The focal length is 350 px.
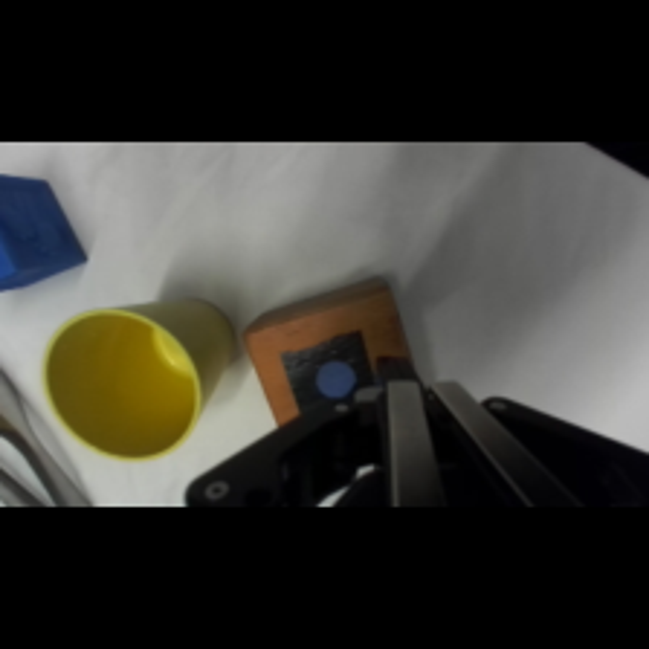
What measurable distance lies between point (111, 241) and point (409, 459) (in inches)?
9.16

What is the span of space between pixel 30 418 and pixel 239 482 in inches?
10.74

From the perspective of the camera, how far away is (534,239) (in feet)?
0.68

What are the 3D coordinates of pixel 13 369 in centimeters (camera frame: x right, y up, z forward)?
(-22.9, -3.0, 25.6)

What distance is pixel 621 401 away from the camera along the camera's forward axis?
0.23 metres

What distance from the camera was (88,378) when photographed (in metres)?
0.19

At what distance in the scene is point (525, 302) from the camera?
0.22 meters

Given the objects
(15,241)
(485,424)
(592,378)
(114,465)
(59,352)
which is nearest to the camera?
(485,424)

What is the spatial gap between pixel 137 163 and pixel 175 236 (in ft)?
0.15

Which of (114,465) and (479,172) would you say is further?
(114,465)

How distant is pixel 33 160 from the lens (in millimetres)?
220

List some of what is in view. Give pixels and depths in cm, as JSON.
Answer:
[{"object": "flat orange-brown wooden block", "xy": [328, 352], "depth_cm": 19.4}]

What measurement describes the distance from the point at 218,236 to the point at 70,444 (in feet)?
0.66

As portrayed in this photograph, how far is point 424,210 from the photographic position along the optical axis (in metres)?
0.21

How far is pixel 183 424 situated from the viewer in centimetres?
19.3

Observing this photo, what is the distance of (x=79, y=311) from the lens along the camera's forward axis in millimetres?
241

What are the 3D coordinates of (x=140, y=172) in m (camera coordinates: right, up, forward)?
(-0.114, 0.097, 0.216)

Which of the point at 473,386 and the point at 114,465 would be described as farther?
the point at 114,465
